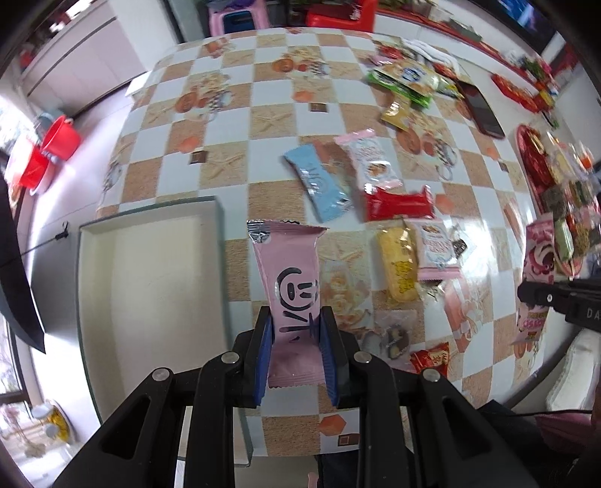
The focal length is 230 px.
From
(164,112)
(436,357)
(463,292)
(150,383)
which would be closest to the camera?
(150,383)

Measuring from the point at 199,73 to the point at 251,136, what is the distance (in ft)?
0.716

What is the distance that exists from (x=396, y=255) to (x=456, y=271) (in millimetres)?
75

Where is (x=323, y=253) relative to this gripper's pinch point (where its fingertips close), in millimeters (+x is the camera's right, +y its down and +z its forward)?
(28, -38, 110)

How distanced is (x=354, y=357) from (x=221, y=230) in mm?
202

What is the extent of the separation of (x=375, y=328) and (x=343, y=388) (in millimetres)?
176

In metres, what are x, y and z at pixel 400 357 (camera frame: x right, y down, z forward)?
(0.113, 0.109, 0.215)

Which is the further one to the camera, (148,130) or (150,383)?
(148,130)

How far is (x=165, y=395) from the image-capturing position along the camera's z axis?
56 millimetres

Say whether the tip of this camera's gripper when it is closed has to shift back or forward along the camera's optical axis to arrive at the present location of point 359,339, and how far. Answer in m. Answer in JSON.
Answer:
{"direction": "forward", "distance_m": 0.095}

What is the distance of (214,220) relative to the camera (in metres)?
0.241

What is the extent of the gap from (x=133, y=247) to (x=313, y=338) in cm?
24.6

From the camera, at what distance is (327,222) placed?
24.7 cm

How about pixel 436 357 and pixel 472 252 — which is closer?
pixel 436 357

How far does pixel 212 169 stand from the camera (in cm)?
25.7

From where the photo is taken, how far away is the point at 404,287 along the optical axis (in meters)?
0.221

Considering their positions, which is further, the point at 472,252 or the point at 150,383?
the point at 472,252

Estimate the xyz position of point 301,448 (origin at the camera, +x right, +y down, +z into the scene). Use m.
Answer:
(0.006, 0.225, 0.201)

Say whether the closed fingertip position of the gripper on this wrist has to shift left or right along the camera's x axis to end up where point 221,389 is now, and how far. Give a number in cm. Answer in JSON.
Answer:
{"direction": "left", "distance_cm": 2.3}

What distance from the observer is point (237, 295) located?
233mm

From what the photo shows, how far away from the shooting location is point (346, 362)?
0.249ft

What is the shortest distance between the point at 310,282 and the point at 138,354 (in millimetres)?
241

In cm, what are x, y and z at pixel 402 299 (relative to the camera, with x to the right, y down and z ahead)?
(11.1, 4.6, 22.3)

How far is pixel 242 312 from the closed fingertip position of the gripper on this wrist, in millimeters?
116

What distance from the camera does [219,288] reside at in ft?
0.752

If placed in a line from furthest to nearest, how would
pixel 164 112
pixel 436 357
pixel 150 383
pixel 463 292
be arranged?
pixel 164 112
pixel 463 292
pixel 436 357
pixel 150 383

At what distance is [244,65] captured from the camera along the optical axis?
0.976ft
